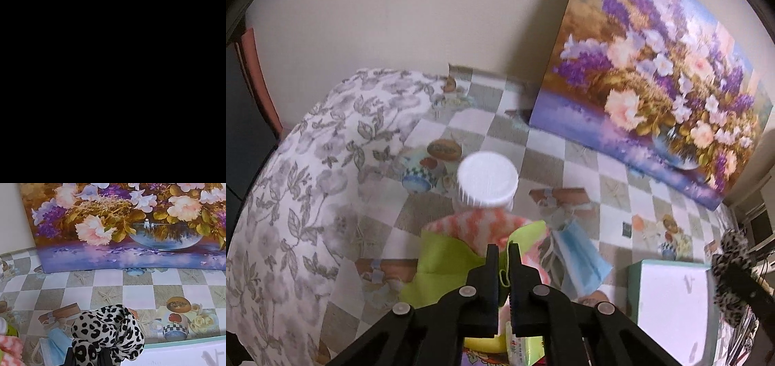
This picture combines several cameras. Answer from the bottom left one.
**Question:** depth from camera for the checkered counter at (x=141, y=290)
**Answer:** The depth is 36.0 centimetres.

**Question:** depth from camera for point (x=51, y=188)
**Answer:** The depth is 32.0 centimetres.

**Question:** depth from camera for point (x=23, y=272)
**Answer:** The depth is 45.6 centimetres.

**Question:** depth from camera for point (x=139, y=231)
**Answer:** The depth is 36.1 centimetres.

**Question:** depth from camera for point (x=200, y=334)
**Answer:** The depth is 27.6 centimetres.

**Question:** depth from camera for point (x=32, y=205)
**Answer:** The depth is 33.9 centimetres.

